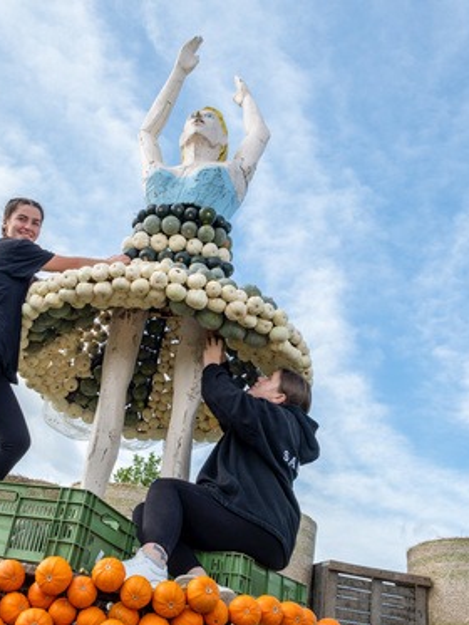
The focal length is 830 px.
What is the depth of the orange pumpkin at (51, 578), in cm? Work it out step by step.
Endpoints: (54, 555), (54, 596)
Real span ~ 11.6 cm
Apparent span = 596 - 555 = 41 px
Depth = focal length * real span / apparent span = 830 * 11.6 / 41 = 234.8 cm
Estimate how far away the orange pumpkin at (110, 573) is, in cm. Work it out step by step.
Endpoints: (108, 556), (108, 594)
Real span ~ 10.7 cm
Apparent span = 594 - 556 = 38 px
Depth = focal length * real span / apparent span = 830 * 10.7 / 38 = 233.7 cm
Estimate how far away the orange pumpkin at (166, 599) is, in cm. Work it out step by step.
Endpoints: (168, 580), (168, 619)
Real span ~ 11.0 cm
Apparent span = 619 - 580 = 39 px
Depth = focal length * real span / apparent span = 830 * 11.0 / 39 = 234.1 cm
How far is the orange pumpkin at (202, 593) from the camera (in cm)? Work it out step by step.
Endpoints: (203, 575), (203, 615)
Real span ~ 11.3 cm
Apparent span = 615 - 575 = 40 px
Depth = focal length * real span / apparent span = 830 * 11.3 / 40 = 234.5 cm
